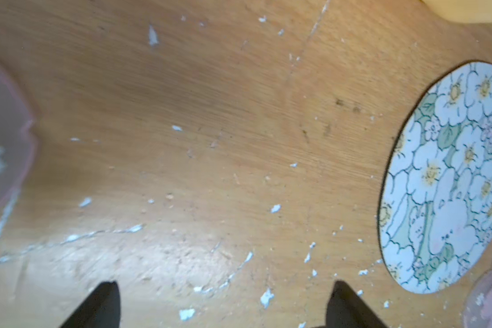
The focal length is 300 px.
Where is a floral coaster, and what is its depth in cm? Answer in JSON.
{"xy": [458, 150], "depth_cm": 23.5}
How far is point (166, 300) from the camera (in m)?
0.151
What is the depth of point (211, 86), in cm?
14.1
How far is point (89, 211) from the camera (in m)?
0.128
